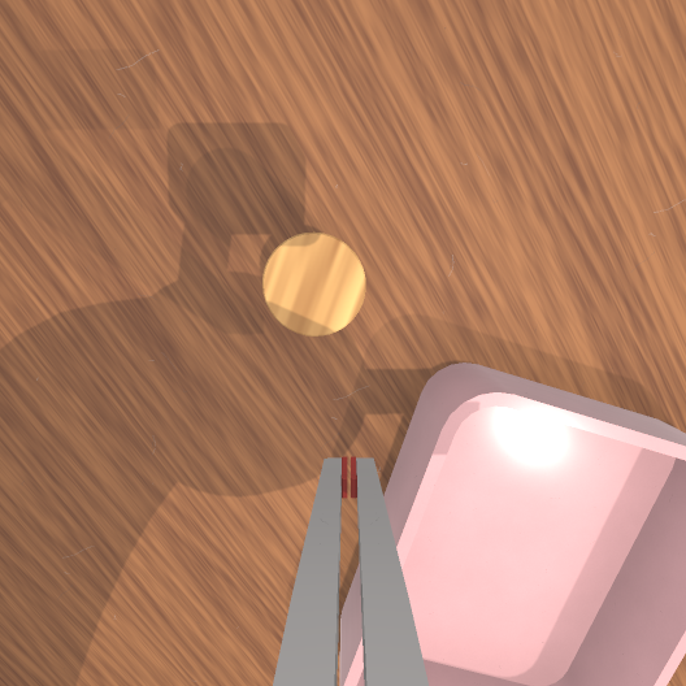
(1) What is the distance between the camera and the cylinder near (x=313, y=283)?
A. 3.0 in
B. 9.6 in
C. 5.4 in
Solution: C. 5.4 in
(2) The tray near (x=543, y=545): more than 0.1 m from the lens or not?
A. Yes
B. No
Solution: A. Yes
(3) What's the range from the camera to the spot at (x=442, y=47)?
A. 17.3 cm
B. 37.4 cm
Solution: A. 17.3 cm
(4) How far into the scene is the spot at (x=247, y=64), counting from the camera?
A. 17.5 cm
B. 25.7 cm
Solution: A. 17.5 cm
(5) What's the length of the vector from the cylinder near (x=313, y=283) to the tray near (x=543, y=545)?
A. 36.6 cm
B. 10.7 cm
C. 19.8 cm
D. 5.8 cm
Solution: C. 19.8 cm
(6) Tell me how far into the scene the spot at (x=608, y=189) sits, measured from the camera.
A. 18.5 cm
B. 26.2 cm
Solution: A. 18.5 cm
